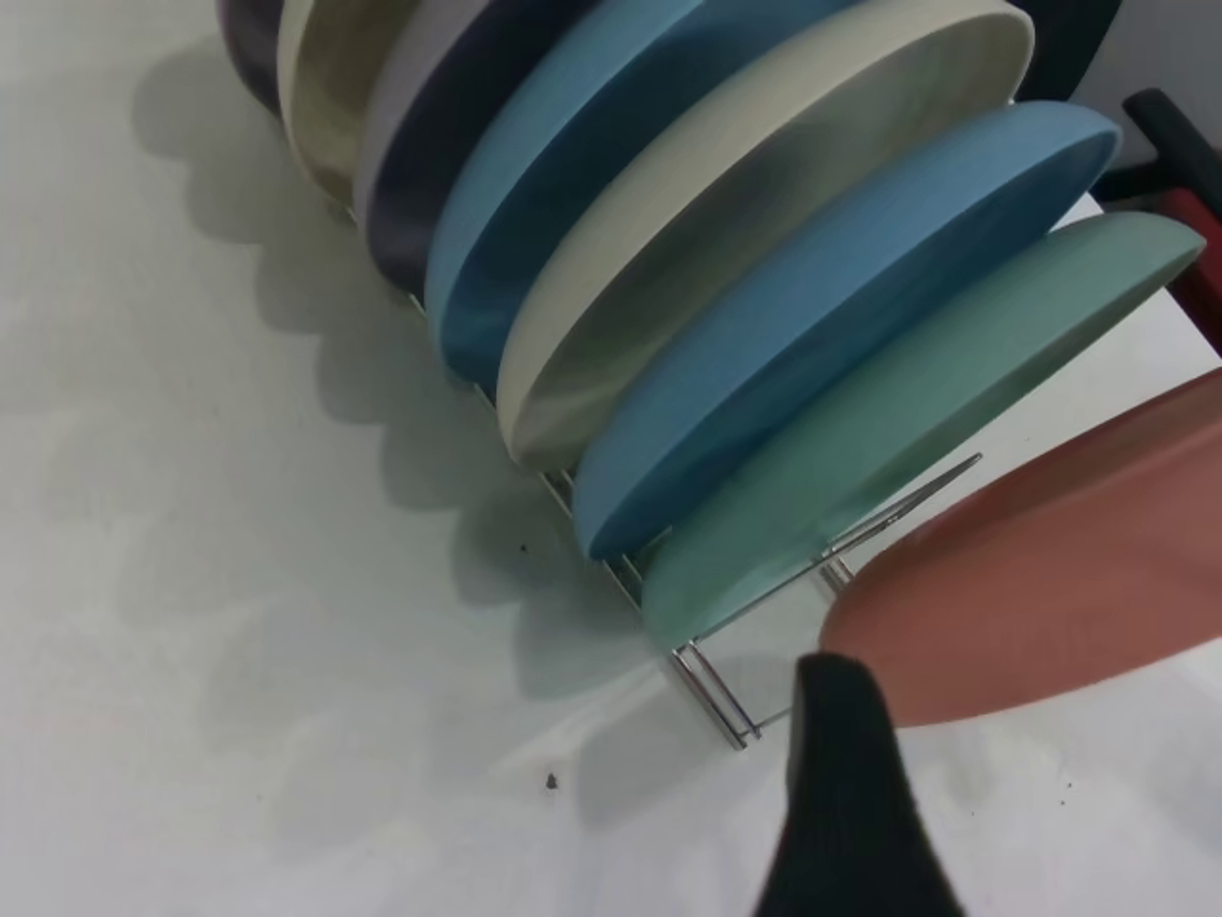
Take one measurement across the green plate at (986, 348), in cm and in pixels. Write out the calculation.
Actual span ≈ 16.6 cm
Edge pixels: (643, 612), (1155, 216)
Span in pixels = √((1155 - 643)² + (612 - 216)²) = 647 px
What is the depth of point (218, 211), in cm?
39.7
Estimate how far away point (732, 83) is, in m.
0.27
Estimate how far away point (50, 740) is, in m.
0.31
